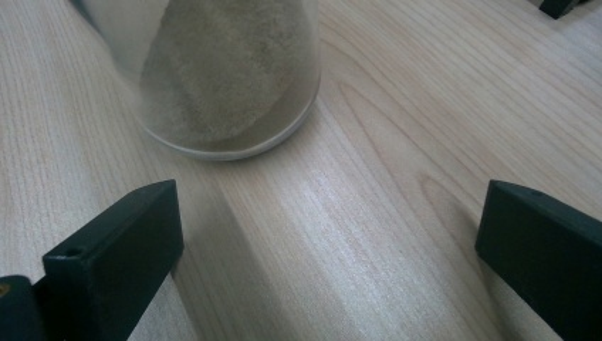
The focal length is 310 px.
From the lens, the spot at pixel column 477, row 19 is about 0.162 meters away.
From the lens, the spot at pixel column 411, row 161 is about 0.126 meters away.
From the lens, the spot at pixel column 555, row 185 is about 0.121 meters away.
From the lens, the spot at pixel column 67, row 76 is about 0.150 meters away.
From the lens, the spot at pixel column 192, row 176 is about 0.125 meters away.
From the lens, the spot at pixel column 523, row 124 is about 0.133 meters away.
